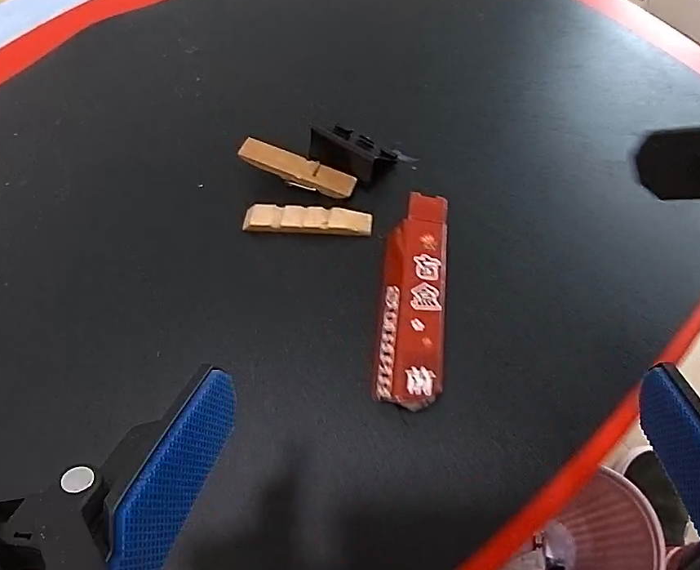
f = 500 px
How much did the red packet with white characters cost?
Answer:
Can't tell from the photo
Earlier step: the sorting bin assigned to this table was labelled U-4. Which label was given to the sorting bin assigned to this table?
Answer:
U-4
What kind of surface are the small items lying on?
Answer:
They are on a black tabletop with a red edge.
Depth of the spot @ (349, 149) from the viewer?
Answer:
9.2 inches
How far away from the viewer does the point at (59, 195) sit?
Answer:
9.9 inches
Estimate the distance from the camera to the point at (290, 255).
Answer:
8.8 inches
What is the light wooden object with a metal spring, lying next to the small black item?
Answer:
A wooden clothespin
